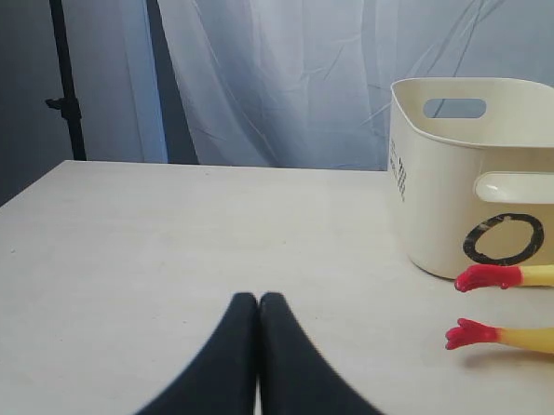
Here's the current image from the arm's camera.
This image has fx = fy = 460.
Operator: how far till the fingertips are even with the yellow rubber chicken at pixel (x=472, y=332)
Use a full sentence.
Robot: The gripper's remaining advance to be level with the yellow rubber chicken at pixel (x=472, y=332) is 174 mm.
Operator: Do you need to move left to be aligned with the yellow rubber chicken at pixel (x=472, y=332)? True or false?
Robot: False.
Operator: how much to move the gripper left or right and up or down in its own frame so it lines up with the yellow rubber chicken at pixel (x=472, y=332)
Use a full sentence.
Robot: The sideways and vertical offset from the gripper's axis to the yellow rubber chicken at pixel (x=472, y=332) is 153 mm right and 130 mm down.
